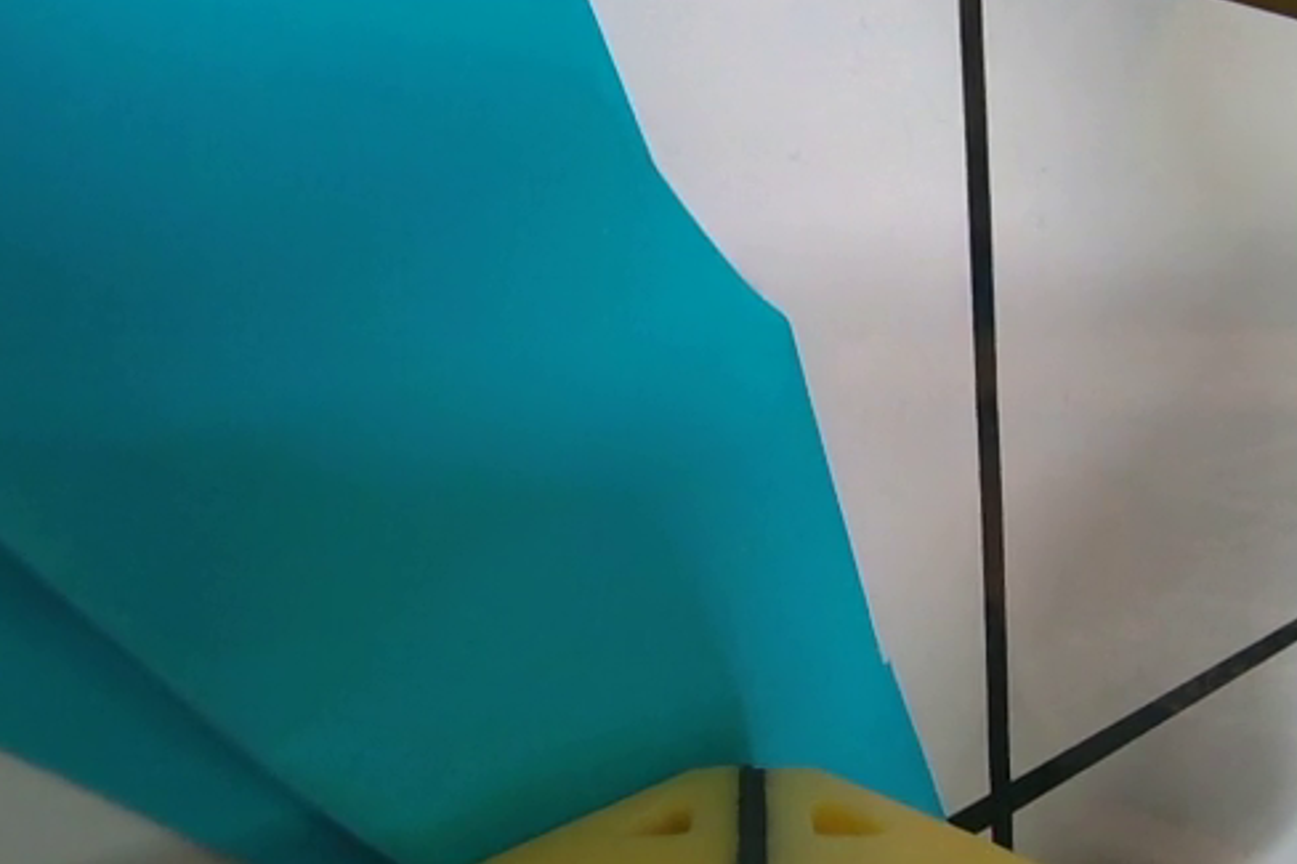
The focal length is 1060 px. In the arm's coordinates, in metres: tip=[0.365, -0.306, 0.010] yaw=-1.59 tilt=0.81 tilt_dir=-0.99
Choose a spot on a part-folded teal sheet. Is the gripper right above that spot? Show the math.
Part-folded teal sheet: at (360, 429)
Spot straight below the gripper: (730, 806)
Gap right in the picture ≈ -0.034 m
Gap up in the picture ≈ 0.035 m
Picture right, in the arm's axes = (cos(yaw), sin(yaw)) = (cos(-1.59), sin(-1.59)) = (-0.019, -1.000)
Picture up, in the arm's axes = (-sin(yaw), cos(yaw)) = (1.000, -0.019)
Move = gap right × picture right + gap up × picture up = -0.034 × (-0.019, -1.000) + 0.035 × (1.000, -0.019) = (0.036, 0.033) m
Goal = tip + move = (0.365, -0.306) + (0.036, 0.033) = (0.401, -0.273) m
Distance to move = √(0.036² + 0.033²) = 0.049 m
Lined up (within 0.02 m)? 0.049 ≥ 0.02, so no
